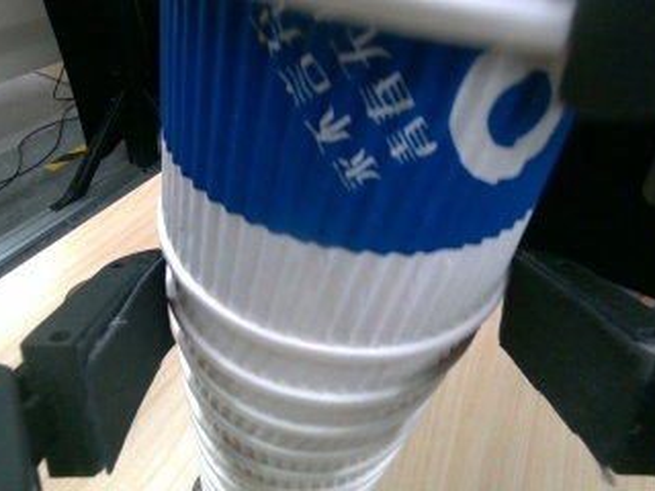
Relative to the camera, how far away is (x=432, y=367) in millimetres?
84

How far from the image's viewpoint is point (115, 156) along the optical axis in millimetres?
1602

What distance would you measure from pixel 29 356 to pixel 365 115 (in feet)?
0.191

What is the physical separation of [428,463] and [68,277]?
13.79 inches

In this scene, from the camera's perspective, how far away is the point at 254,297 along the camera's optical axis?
0.224ft

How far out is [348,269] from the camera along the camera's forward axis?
6.2cm

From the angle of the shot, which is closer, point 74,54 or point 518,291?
point 518,291

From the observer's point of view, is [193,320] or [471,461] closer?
[193,320]

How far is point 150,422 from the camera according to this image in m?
0.319

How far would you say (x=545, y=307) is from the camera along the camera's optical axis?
0.085 metres

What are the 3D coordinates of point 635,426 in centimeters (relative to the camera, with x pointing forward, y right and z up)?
(6.9, 4.6, -2.7)

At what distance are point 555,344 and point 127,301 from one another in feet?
0.253

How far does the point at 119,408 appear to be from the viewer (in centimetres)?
7.3

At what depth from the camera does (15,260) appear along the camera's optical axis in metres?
1.188

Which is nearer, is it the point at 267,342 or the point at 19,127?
the point at 267,342

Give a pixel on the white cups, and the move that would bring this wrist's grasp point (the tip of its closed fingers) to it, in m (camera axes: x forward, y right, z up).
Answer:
(310, 408), offset (-0.033, -0.004, -0.022)

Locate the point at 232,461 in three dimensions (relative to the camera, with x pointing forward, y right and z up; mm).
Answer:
(108, -24, -53)

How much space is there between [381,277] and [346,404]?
29 mm
